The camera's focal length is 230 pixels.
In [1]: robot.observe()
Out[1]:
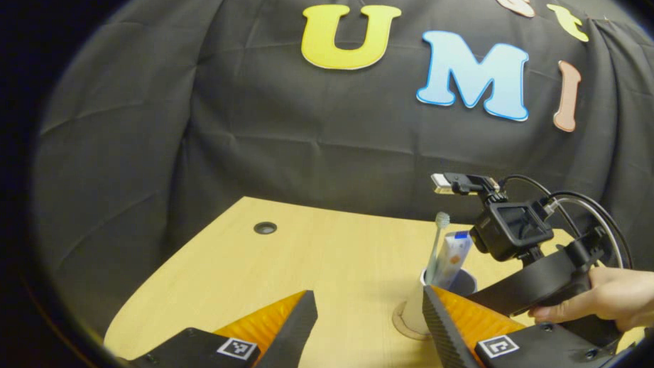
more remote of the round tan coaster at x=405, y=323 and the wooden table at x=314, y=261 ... wooden table
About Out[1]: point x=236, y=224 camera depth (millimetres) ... 586
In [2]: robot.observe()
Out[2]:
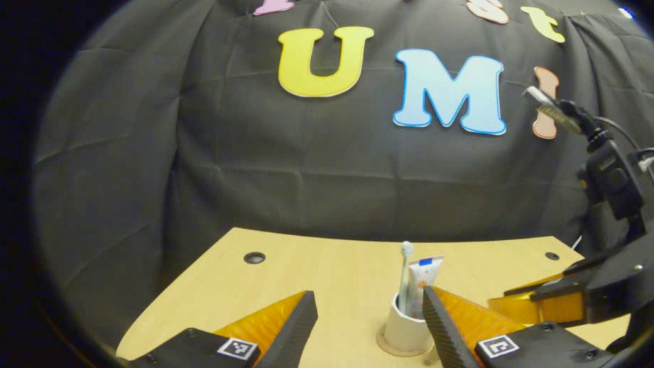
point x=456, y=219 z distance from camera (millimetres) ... 729
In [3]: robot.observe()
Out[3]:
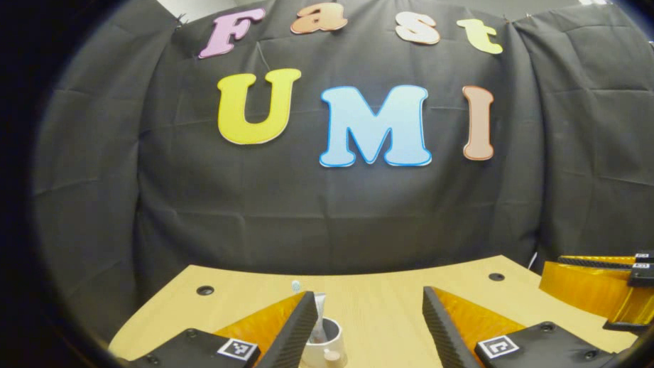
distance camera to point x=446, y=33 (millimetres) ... 739
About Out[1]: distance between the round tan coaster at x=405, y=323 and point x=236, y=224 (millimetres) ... 493
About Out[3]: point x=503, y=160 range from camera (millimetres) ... 726
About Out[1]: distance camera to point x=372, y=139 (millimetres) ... 759
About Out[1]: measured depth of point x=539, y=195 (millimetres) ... 597
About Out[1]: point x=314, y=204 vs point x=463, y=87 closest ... point x=463, y=87
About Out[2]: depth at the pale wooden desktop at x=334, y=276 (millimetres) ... 500
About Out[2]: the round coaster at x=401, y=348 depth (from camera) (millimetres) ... 264
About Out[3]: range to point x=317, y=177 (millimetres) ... 832
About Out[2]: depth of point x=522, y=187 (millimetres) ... 629
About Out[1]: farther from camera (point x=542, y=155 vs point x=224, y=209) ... point x=224, y=209
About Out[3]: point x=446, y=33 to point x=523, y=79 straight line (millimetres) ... 442
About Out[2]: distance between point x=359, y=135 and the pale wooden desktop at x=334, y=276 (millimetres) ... 530
